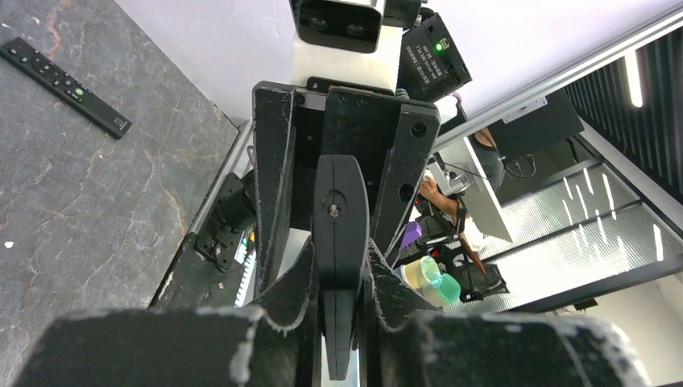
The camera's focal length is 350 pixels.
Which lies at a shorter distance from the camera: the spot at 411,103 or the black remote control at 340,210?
the black remote control at 340,210

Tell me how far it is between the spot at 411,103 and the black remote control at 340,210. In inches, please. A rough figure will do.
4 inches

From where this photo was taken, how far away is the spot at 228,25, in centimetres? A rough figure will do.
70 centimetres

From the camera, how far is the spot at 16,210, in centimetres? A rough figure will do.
35 centimetres

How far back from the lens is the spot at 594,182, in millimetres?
4210 millimetres

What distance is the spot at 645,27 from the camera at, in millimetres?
687 millimetres

